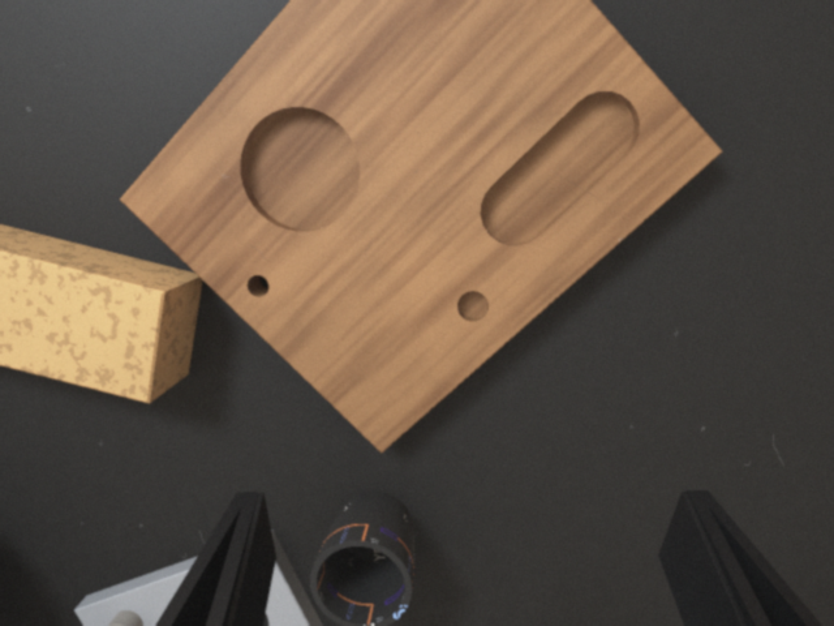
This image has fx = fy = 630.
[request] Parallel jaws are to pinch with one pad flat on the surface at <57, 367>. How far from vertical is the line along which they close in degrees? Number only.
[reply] 0
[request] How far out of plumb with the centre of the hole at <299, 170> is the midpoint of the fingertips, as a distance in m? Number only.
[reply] 0.080
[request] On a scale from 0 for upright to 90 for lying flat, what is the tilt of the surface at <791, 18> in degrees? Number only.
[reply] 90
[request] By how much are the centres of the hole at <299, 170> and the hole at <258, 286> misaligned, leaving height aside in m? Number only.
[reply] 0.044
